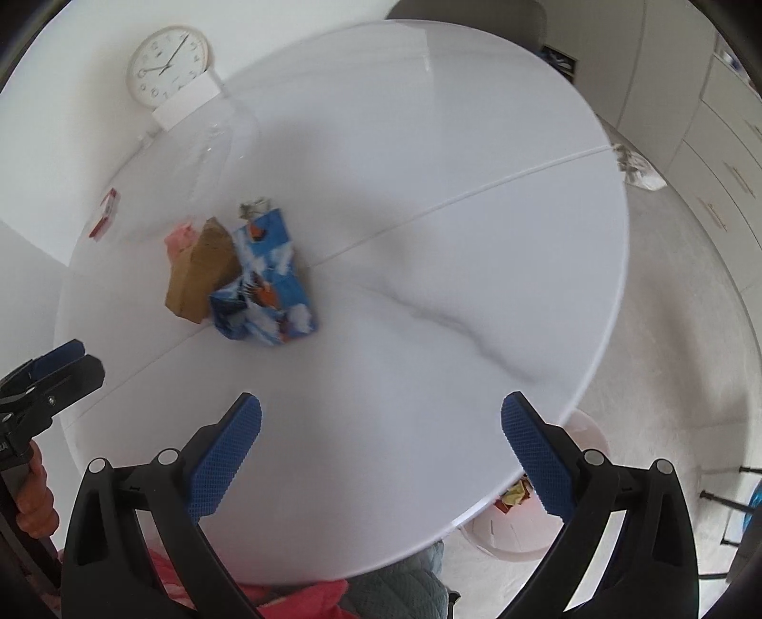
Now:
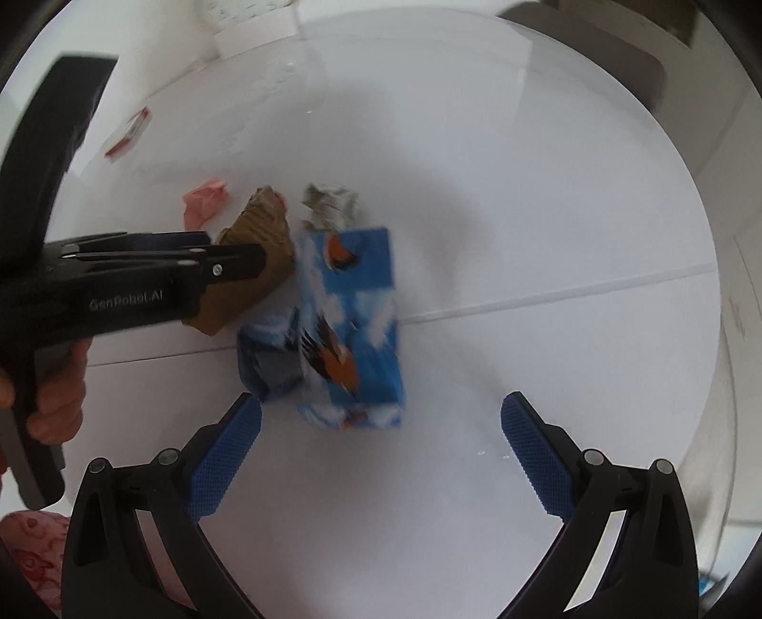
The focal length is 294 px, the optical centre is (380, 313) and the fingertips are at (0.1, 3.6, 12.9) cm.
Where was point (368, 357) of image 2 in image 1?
[280, 281]
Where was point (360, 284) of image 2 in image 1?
[271, 244]
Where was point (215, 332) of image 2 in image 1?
[202, 317]
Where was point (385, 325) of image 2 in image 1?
[287, 261]
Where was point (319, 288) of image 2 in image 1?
[250, 256]
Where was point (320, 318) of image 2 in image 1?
[253, 272]
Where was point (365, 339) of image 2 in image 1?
[277, 273]
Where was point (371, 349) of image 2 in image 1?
[281, 277]
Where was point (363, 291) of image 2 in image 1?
[274, 248]
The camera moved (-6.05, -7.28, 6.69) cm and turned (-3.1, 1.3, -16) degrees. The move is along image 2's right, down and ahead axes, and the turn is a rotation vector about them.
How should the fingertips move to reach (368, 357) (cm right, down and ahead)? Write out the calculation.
In image 1: (280, 281)
Lens distortion: small
Without the rotation = (280, 281) rotated by (3.1, -1.3, 16) degrees = (287, 237)
Disparity in y = 237 - 357 = -120 px
Pixels from centre = 237 - 313 = -76 px
Depth = (focal length × move down - pixels from centre × move ahead) / disparity = (294 × (-7.28) - (-76) × 6.69) / (-120) = (-2140.32 - (-508.44)) / (-120) = -1631.88 / (-120) = 13.6 cm
Right of the camera = (x - centre x) × depth / focal length = (368 - 380) × 13.6 / 294 = -0.6 cm
Down from the camera = (y - centre y) × depth / focal length = (357 - 313) × 13.6 / 294 = 2.0 cm
From the fingertips = (right, down, depth) - fingertips = (-0.6, 2.0, 13.6) - (0.1, 3.6, 12.9) = (-0.7, -1.6, 0.7) cm
Between the fingers? maybe
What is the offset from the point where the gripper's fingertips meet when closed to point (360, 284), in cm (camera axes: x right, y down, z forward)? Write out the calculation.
In image 1: (271, 244)
Lens distortion: too large to triangulate
Estimated depth ≈ 13.9 cm
Right of the camera = (x - centre x) × depth / focal length = (360 - 380) × 13.9 / 294 = -0.9 cm
Down from the camera = (y - centre y) × depth / focal length = (284 - 313) × 13.9 / 294 = -1.4 cm
From the fingertips = (right, down, depth) - fingertips = (-0.9, -1.4, 13.9) - (0.1, 3.6, 12.9) = (-1.0, -5.0, 1.0) cm
Between the fingers? no
